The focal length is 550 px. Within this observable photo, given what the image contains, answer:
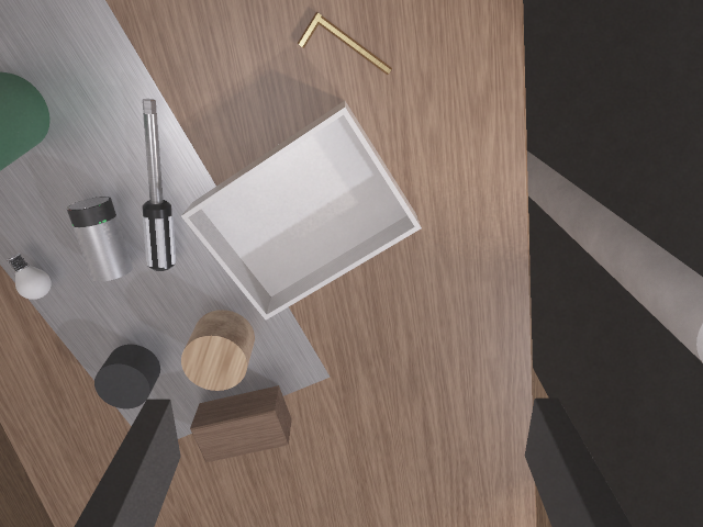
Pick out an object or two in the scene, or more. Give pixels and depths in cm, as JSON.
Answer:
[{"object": "cylinder", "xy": [219, 350], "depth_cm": 45.7}, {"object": "bulb", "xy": [29, 279], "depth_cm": 45.2}, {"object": "tray", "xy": [303, 213], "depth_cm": 45.2}, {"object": "cap", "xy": [127, 377], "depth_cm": 48.0}, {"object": "hex key", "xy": [344, 38], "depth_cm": 39.8}, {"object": "block", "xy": [242, 424], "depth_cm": 49.4}]

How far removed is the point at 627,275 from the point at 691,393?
0.135m

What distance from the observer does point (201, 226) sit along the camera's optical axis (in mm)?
432

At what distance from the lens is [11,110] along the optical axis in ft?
1.196

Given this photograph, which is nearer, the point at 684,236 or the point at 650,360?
the point at 684,236

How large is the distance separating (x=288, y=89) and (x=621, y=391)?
59.6 cm

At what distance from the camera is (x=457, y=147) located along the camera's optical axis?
43.6cm

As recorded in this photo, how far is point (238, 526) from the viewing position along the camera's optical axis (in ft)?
1.966

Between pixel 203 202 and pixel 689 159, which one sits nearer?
pixel 203 202

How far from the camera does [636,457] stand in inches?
28.19

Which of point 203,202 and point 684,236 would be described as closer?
point 203,202

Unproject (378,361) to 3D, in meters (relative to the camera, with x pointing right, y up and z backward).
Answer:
(0.025, -0.092, -0.516)

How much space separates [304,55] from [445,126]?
0.119 meters

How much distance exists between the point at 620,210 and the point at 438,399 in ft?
1.081

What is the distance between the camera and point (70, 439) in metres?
0.548

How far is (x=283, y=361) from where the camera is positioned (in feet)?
1.686

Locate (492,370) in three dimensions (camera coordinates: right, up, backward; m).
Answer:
(0.133, -0.101, -0.521)

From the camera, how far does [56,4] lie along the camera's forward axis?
1.281 ft
